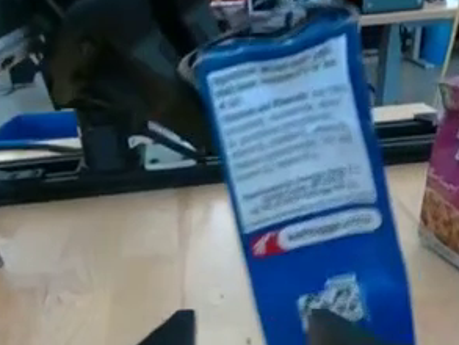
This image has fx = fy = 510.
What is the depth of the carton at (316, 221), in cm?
12.8
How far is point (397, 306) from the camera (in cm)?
13.1
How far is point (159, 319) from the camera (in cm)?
31.9
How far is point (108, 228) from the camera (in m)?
0.430
